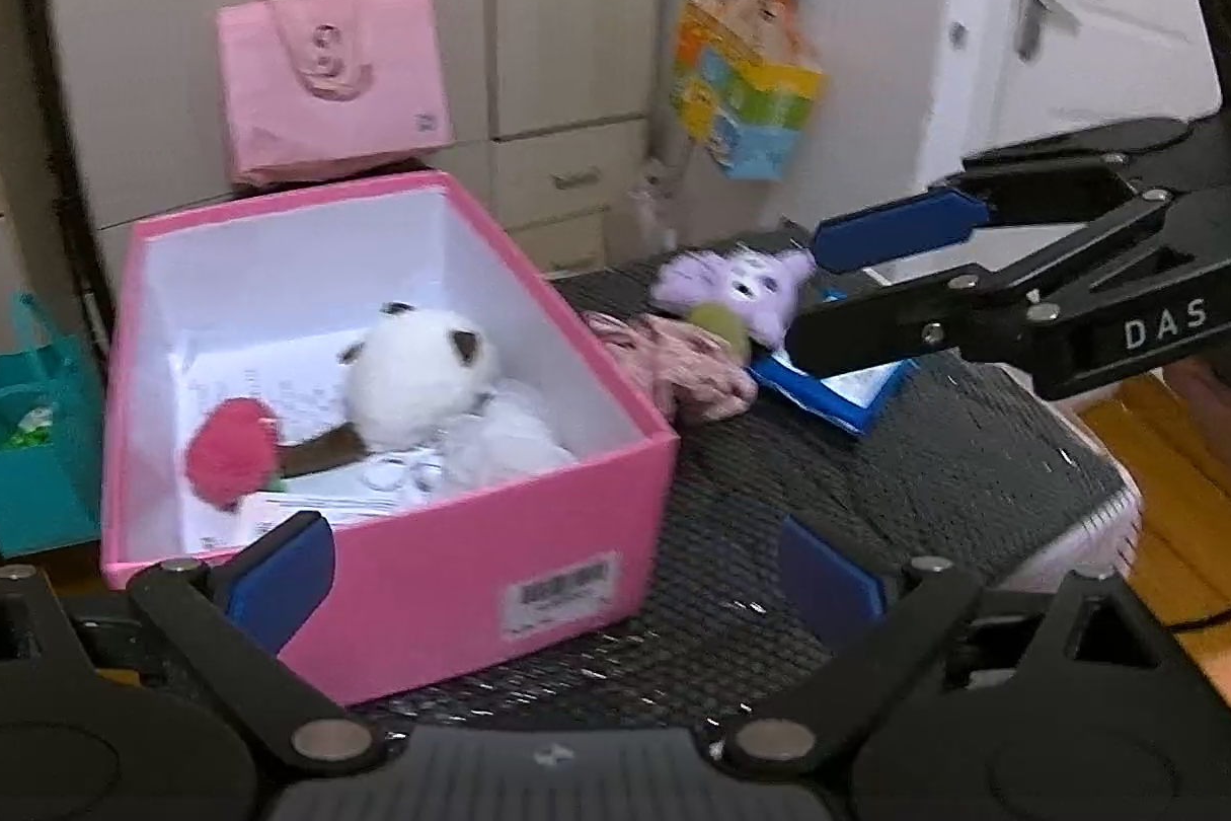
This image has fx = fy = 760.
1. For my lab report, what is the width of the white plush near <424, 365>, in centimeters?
I'd put it at 8 centimeters.
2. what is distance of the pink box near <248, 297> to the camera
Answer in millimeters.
About 466 millimeters from the camera.
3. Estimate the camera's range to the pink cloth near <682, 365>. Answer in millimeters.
That's 413 millimeters.
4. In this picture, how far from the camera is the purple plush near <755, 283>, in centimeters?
Around 52 centimeters.
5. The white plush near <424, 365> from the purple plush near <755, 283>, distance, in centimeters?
Best guess: 25 centimeters.
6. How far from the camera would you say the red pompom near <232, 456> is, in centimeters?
35 centimeters from the camera.
